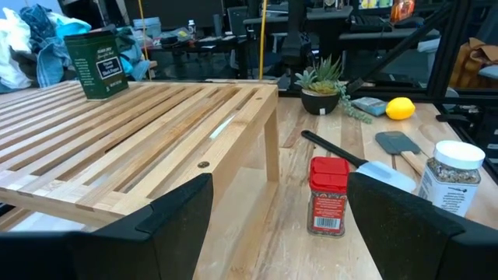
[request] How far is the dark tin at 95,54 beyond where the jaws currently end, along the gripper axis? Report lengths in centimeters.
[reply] 23.8
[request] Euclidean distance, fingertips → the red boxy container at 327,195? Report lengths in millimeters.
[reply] 200
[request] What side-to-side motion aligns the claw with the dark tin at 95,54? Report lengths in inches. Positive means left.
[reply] 8.2
